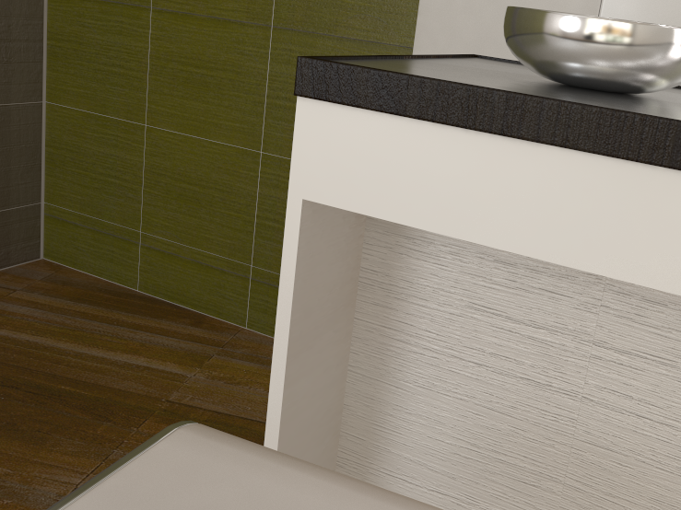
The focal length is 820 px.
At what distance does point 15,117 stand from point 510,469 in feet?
8.41

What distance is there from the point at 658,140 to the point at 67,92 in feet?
9.07

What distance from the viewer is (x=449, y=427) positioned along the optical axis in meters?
1.35

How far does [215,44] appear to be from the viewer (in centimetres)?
281

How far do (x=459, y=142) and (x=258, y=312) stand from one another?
204 cm

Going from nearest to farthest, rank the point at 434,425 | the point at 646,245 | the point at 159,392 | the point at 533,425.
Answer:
1. the point at 646,245
2. the point at 533,425
3. the point at 434,425
4. the point at 159,392

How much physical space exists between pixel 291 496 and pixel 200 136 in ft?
7.39

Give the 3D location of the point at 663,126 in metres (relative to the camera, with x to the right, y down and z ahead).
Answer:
(0.36, -0.14, 0.88)

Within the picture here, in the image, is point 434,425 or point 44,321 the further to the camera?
point 44,321

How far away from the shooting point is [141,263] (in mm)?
3209

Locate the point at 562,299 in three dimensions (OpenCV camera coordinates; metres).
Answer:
(0.33, 0.07, 1.20)

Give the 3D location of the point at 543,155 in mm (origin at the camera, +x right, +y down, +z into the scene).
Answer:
(242, -119, 962)

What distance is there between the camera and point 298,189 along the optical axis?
1149 millimetres

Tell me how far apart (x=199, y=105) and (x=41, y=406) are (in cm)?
114

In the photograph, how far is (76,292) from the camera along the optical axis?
3.18 metres

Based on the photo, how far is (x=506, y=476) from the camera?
1.32 m

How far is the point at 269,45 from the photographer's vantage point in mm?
2703

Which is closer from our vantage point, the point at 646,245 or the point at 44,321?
the point at 646,245

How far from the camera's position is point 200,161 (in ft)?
9.69

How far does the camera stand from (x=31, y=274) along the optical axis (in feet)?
10.8

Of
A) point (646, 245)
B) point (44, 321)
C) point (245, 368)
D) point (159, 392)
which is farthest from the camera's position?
point (44, 321)

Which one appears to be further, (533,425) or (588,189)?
(533,425)

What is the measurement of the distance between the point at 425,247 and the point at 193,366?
1.57 meters
